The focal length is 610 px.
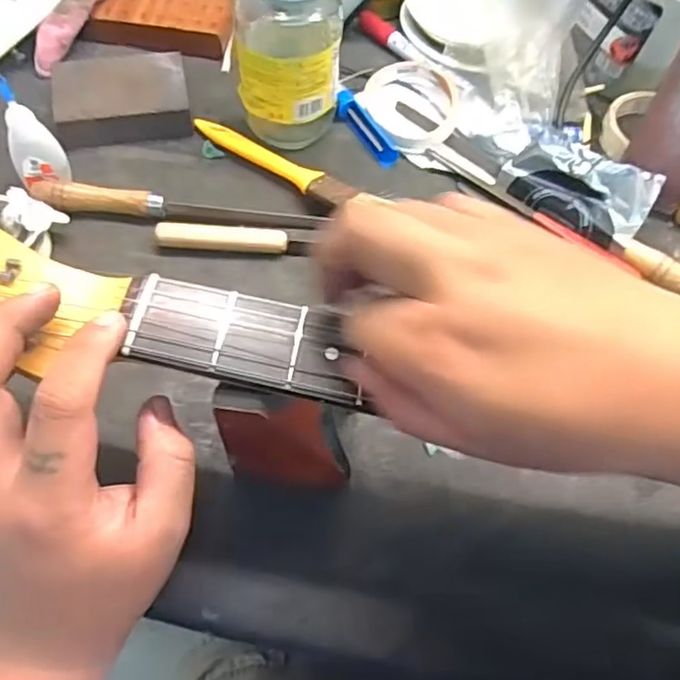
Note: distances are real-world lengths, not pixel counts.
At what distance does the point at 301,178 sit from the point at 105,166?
148mm

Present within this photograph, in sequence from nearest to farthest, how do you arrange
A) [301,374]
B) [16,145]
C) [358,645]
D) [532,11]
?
1. [301,374]
2. [358,645]
3. [16,145]
4. [532,11]

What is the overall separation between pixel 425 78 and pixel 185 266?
0.264 meters

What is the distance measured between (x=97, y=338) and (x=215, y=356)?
5.0 centimetres

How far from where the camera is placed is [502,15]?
0.472 meters

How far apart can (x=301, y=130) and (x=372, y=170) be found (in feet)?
0.213

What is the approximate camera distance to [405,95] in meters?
0.509

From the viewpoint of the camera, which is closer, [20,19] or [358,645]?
[358,645]

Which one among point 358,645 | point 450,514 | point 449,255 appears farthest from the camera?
point 450,514

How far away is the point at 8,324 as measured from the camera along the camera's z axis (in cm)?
24.6

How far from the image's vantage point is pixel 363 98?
50.4 cm

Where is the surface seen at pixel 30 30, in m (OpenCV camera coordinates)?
(-0.251, -0.251, 0.492)

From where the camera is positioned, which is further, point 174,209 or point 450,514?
point 174,209

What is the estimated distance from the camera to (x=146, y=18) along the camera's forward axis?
515 millimetres

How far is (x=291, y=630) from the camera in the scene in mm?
319

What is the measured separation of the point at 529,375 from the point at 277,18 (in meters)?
0.309

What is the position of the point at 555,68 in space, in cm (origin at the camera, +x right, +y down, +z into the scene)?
(16.3, -20.6, 46.0)

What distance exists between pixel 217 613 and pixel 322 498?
0.081m

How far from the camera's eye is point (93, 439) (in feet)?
0.797

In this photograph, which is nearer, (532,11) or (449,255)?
(449,255)

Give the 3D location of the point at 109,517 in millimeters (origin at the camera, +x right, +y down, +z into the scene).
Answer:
(-96, 74, 253)

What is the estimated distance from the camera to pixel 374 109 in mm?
500

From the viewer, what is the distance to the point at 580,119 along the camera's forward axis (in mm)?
503
